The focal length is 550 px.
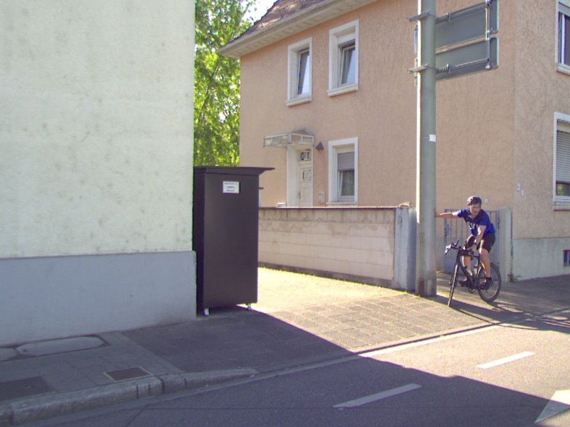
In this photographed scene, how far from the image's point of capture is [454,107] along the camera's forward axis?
13.0 meters

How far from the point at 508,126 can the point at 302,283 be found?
575 cm

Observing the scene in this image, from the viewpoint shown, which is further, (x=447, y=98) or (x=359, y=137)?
(x=359, y=137)

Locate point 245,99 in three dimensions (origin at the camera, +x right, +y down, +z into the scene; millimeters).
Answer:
(-1430, -4111, 20924)

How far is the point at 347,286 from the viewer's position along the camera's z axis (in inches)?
391

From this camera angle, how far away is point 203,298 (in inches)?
297

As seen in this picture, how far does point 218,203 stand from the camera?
25.0ft

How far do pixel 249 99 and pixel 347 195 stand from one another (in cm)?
627

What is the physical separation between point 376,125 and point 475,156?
3.43 metres

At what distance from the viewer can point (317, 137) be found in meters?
17.3

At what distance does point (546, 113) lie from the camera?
41.0ft

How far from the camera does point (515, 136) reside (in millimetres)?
11774

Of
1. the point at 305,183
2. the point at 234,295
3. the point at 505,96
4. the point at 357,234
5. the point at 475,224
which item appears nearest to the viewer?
the point at 234,295

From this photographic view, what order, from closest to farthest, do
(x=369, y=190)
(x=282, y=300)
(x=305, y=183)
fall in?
(x=282, y=300) < (x=369, y=190) < (x=305, y=183)

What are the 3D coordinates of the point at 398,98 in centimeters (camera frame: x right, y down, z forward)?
(303, -297, 1455)

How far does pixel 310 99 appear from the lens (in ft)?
58.0

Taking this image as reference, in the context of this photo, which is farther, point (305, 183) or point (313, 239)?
point (305, 183)

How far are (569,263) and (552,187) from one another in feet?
6.51

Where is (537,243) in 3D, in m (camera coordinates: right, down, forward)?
(5.78, 0.65, 12.18)

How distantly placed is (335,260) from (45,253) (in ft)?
20.5

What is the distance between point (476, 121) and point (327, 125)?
5.46 m

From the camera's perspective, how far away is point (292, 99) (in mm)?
18294

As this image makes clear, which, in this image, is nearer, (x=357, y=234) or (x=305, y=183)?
(x=357, y=234)
